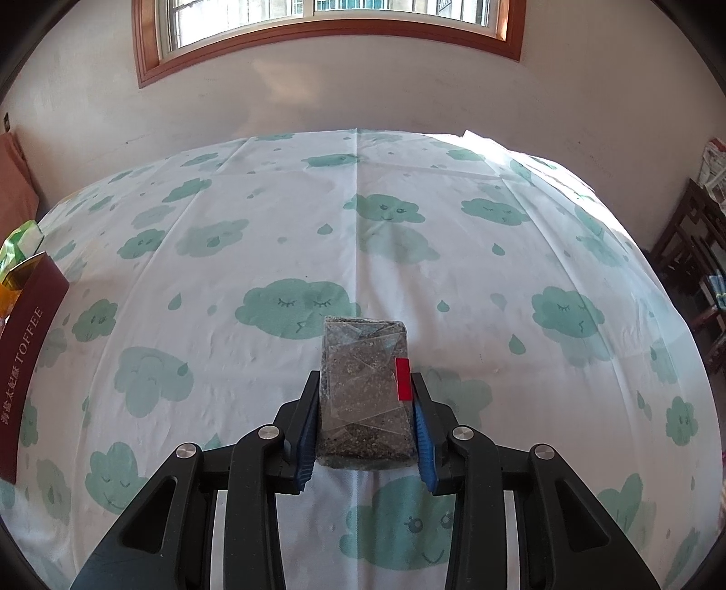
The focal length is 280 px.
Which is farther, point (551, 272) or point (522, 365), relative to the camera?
point (551, 272)

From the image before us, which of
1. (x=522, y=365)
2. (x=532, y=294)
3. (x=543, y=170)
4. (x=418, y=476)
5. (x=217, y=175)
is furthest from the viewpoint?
(x=543, y=170)

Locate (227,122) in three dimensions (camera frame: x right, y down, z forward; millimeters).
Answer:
(-547, -741, 838)

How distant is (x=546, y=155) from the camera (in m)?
0.871

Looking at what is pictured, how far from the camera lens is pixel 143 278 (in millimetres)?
173

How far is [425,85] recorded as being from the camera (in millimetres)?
742

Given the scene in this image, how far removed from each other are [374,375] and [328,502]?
0.193ft

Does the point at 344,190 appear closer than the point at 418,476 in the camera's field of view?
No

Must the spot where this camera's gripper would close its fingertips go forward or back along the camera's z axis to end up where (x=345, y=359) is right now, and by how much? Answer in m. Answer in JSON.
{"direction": "back", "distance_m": 0.022}

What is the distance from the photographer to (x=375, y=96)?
31.07 inches

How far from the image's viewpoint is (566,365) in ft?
0.440

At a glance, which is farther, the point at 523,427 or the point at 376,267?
the point at 376,267

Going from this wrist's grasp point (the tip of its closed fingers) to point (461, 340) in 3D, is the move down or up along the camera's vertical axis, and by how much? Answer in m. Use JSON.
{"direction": "up", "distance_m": 0.019}

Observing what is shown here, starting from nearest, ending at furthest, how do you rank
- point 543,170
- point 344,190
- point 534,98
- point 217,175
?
point 344,190 → point 217,175 → point 543,170 → point 534,98

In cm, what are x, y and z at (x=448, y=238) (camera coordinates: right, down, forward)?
(6.4, -5.2, 20.1)

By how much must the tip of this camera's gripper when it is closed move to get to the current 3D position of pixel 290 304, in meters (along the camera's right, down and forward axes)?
(-0.044, -0.038, 0.030)

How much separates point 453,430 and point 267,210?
0.221m

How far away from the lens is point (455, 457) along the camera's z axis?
0.226ft

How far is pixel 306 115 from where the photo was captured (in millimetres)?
848

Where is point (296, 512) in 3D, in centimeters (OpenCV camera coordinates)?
(-2.8, 8.5, 9.1)

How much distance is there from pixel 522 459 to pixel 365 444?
52mm

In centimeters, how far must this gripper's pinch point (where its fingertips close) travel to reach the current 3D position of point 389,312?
4.5

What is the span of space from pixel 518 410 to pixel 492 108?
1.111 meters

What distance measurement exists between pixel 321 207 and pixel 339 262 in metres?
0.073

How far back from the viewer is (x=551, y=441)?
10.7 centimetres

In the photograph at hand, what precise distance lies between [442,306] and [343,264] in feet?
0.225

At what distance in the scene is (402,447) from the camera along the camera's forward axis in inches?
3.39
